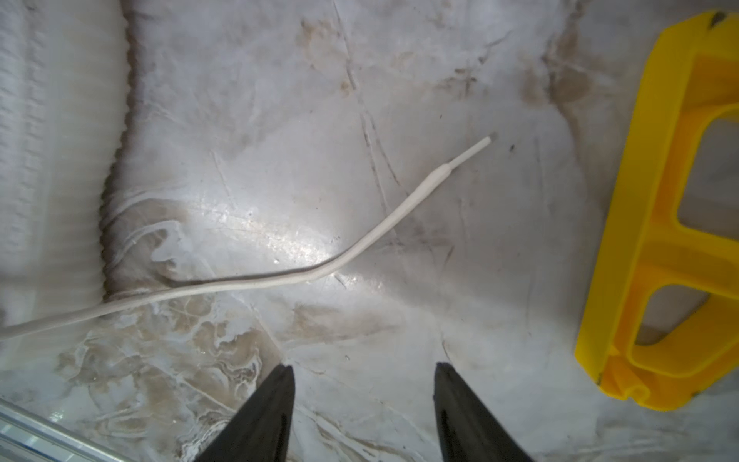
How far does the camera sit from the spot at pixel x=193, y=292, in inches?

5.5

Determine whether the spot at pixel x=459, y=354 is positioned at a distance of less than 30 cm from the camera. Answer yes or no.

Yes.

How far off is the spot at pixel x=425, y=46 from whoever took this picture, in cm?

9.5

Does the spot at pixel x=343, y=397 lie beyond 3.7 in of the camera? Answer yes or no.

Yes.

